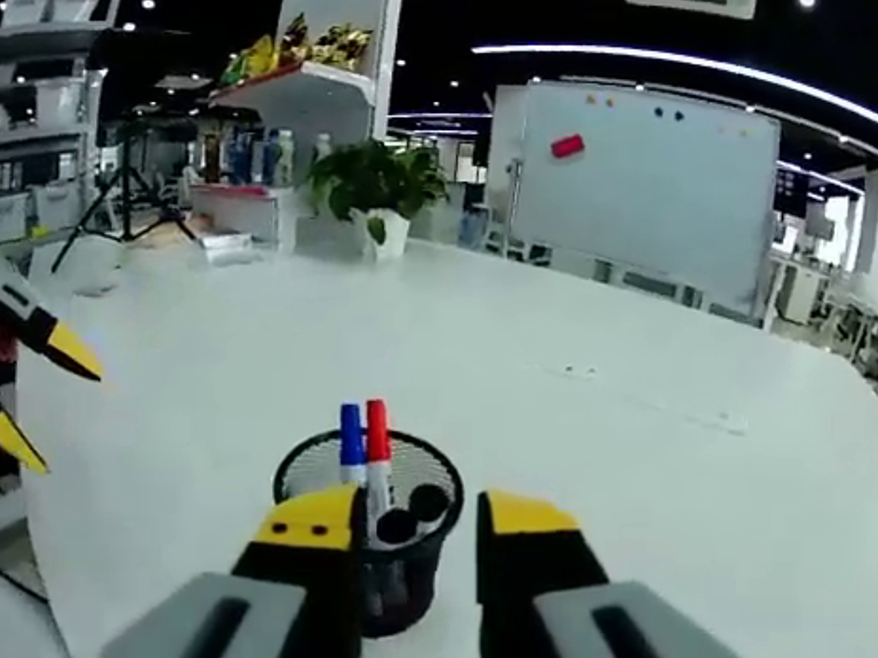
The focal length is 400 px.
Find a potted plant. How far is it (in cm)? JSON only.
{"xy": [371, 184], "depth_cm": 89.2}
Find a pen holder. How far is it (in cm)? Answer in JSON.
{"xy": [400, 573], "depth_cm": 14.7}
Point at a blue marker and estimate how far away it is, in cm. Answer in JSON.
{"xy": [351, 413], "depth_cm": 20.0}
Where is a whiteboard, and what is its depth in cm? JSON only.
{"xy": [665, 193], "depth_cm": 106.0}
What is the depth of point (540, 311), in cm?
73.9
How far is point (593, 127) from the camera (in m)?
1.145
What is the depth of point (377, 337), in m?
0.560
